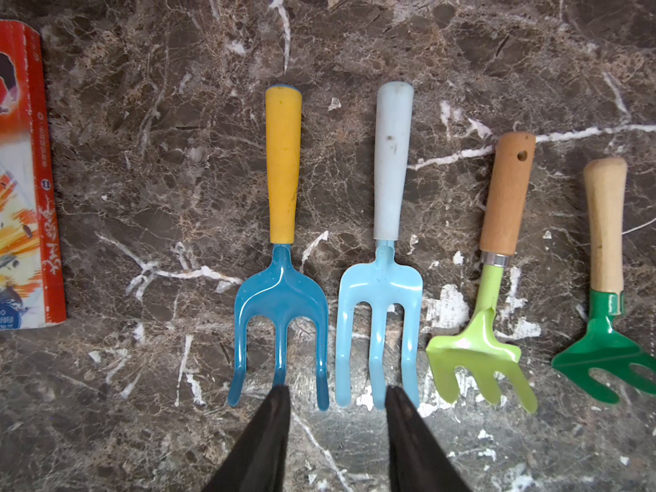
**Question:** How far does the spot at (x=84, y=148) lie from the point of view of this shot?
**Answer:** about 21.6 cm

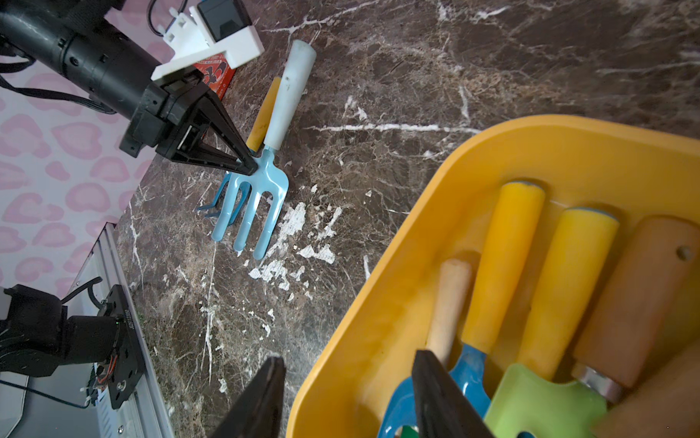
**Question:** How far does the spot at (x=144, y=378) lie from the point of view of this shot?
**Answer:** about 34.7 cm

